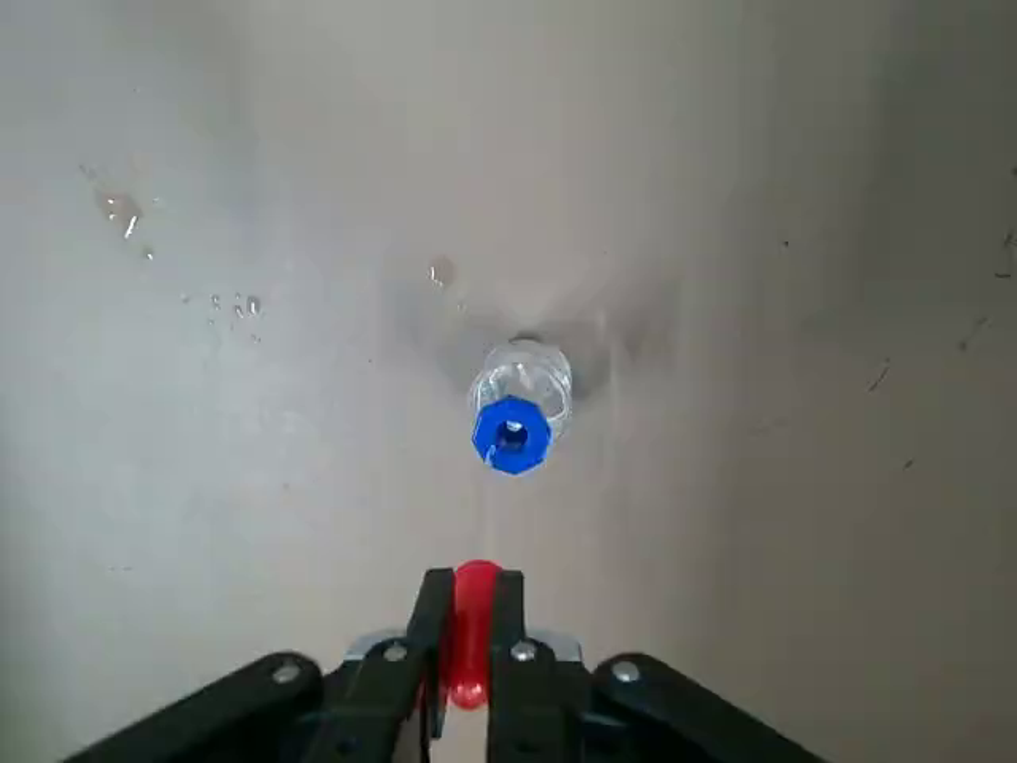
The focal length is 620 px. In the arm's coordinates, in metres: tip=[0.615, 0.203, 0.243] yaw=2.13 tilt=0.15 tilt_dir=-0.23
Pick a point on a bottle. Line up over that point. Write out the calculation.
Bottle: at (520, 393)
Where the gripper would land: (524, 438)
Offset right in the image ≈ -0.003 m
Offset up in the image ≈ 0.018 m
Image right, in the arm's axes = (cos(yaw), sin(yaw)) = (cos(2.13), sin(2.13)) = (-0.531, 0.848)
Image up, in the arm's axes = (-sin(yaw), cos(yaw)) = (-0.848, -0.531)
Move = offset right * image right + offset up * image up = -0.003 * (-0.531, 0.848) + 0.018 * (-0.848, -0.531) = (-0.014, -0.012) m
Goal = tip + move = (0.615, 0.203) + (-0.014, -0.012) = (0.601, 0.191) m
Distance to move = sqrt((-0.014)^2 + (-0.012)^2) = 0.018 m
Lined up already (within 0.02 m)? 0.018 < 0.02, so yes
